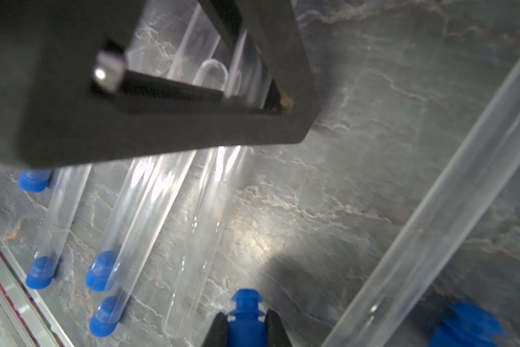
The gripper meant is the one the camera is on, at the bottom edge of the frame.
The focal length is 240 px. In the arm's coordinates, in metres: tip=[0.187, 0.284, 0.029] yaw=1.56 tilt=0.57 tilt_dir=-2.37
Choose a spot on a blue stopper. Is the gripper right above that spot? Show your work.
Blue stopper: pixel (245, 335)
Going straight down, the gripper lands at: (261, 305)
Gap right in the image ~ 0.005 m (as if seen from straight overhead; perspective puts the point's pixel left of the landing spot)
Gap up in the image ~ 0.005 m (as if seen from straight overhead; perspective puts the point's pixel below the landing spot)
Image right, in the arm's axes = (cos(yaw), sin(yaw)) = (cos(1.56), sin(1.56)) = (0.011, 1.000)
Image up, in the arm's axes = (-sin(yaw), cos(yaw)) = (-1.000, 0.011)
Move = gap right * image right + gap up * image up = 0.005 * (0.011, 1.000) + 0.005 * (-1.000, 0.011) = (-0.005, 0.005) m
New position = tip + move = (0.187, 0.284) + (-0.005, 0.005) = (0.182, 0.289) m
Distance to move = sqrt((-0.005)**2 + 0.005**2) = 0.007 m
Lined up (within 0.02 m)? 0.007 < 0.02, so yes
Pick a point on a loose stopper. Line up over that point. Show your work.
Loose stopper: pixel (464, 346)
Going straight down, the gripper lands at: (261, 305)
Gap right in the image ~ 0.069 m
Gap up in the image ~ 0.009 m (as if seen from straight overhead; perspective puts the point's pixel below the landing spot)
Image right, in the arm's axes = (cos(yaw), sin(yaw)) = (cos(1.56), sin(1.56)) = (0.011, 1.000)
Image up, in the arm's axes = (-sin(yaw), cos(yaw)) = (-1.000, 0.011)
Move = gap right * image right + gap up * image up = 0.069 * (0.011, 1.000) + 0.009 * (-1.000, 0.011) = (-0.008, 0.069) m
New position = tip + move = (0.187, 0.284) + (-0.008, 0.069) = (0.179, 0.353) m
Distance to move = sqrt((-0.008)**2 + 0.069**2) = 0.069 m
Lined up to begin with (within 0.02 m)? 0.069 >= 0.02, so no
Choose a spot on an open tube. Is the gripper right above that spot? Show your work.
Open tube: pixel (448, 205)
Going straight down, the gripper lands at: (261, 305)
Gap right in the image ~ 0.066 m
Gap up in the image ~ 0.047 m
Image right, in the arm's axes = (cos(yaw), sin(yaw)) = (cos(1.56), sin(1.56)) = (0.011, 1.000)
Image up, in the arm's axes = (-sin(yaw), cos(yaw)) = (-1.000, 0.011)
Move = gap right * image right + gap up * image up = 0.066 * (0.011, 1.000) + 0.047 * (-1.000, 0.011) = (-0.046, 0.067) m
New position = tip + move = (0.187, 0.284) + (-0.046, 0.067) = (0.141, 0.351) m
Distance to move = sqrt((-0.046)**2 + 0.067**2) = 0.081 m
Lined up (within 0.02 m)? 0.081 >= 0.02, so no
